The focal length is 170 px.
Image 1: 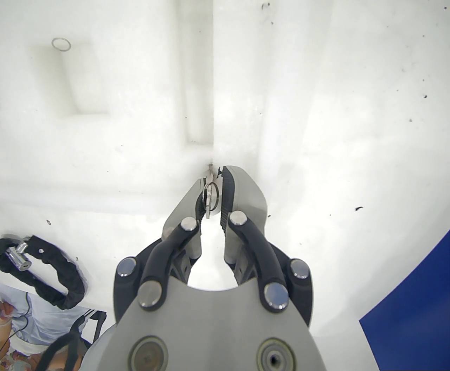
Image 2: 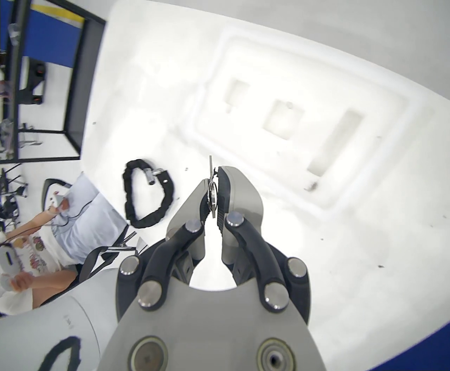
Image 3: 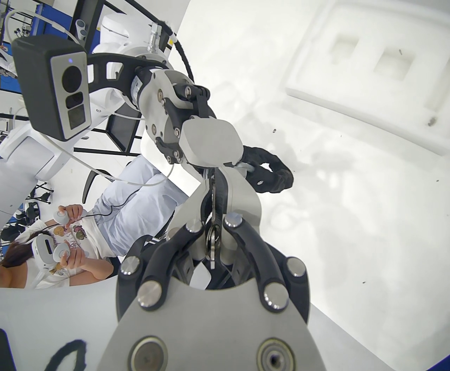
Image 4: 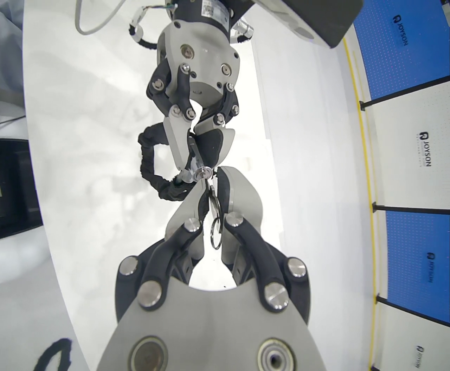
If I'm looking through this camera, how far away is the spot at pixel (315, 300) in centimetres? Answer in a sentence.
The distance between the lens and the spot at pixel (315, 300) is 160.7 centimetres.
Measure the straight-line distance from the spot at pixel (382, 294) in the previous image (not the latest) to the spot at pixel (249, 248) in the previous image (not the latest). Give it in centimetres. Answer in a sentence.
Measured in 3D, the distance from the spot at pixel (382, 294) in the previous image (not the latest) to the spot at pixel (249, 248) in the previous image (not the latest) is 43.6 centimetres.
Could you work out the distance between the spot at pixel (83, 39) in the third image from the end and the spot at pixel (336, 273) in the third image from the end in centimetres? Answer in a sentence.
The direct distance between the spot at pixel (83, 39) in the third image from the end and the spot at pixel (336, 273) in the third image from the end works out to 156.9 centimetres.
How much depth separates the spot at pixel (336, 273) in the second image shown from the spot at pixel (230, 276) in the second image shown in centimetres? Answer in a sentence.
The distance from the camera to the spot at pixel (230, 276) in the second image shown minus the distance to the spot at pixel (336, 273) in the second image shown comes out to 10.6 centimetres.
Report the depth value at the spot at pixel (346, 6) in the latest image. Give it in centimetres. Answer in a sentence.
The spot at pixel (346, 6) in the latest image is at a depth of 8.5 centimetres.
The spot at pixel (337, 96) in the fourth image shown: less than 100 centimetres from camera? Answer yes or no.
No.
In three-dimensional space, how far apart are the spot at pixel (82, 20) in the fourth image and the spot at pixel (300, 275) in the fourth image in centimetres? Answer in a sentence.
The spot at pixel (300, 275) in the fourth image lies at a distance from the spot at pixel (82, 20) in the fourth image of about 58.2 centimetres.
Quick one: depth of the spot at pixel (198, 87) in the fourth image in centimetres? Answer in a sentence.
The scene depth at the spot at pixel (198, 87) in the fourth image is 15.6 centimetres.
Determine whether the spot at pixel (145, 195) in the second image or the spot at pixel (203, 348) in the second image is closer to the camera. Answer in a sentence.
Of the spot at pixel (145, 195) in the second image and the spot at pixel (203, 348) in the second image, the lower depth value goes to the spot at pixel (203, 348) in the second image.
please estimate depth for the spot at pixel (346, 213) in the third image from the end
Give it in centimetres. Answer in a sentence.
The spot at pixel (346, 213) in the third image from the end sits 26.0 centimetres from the camera.
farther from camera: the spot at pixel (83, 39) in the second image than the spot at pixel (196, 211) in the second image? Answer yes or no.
Yes.
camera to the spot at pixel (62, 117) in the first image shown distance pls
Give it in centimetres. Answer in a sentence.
The camera is separated from the spot at pixel (62, 117) in the first image shown by 12.5 centimetres.
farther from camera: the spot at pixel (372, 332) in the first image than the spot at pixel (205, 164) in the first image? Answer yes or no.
Yes.
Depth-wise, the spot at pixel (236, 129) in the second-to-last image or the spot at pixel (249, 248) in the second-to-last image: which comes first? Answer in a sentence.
Of the spot at pixel (236, 129) in the second-to-last image and the spot at pixel (249, 248) in the second-to-last image, nearest the camera position is the spot at pixel (249, 248) in the second-to-last image.
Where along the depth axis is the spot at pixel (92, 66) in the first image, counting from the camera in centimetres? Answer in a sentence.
The image puts the spot at pixel (92, 66) in the first image at a depth of 11.2 centimetres.
